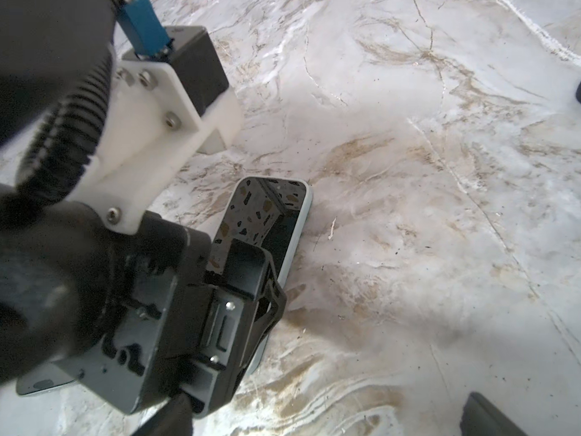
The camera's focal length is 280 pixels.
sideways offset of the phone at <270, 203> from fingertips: Left: 4.6 cm
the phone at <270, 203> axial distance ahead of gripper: 16.7 cm
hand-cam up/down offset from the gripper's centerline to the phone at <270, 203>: Up: 1.0 cm
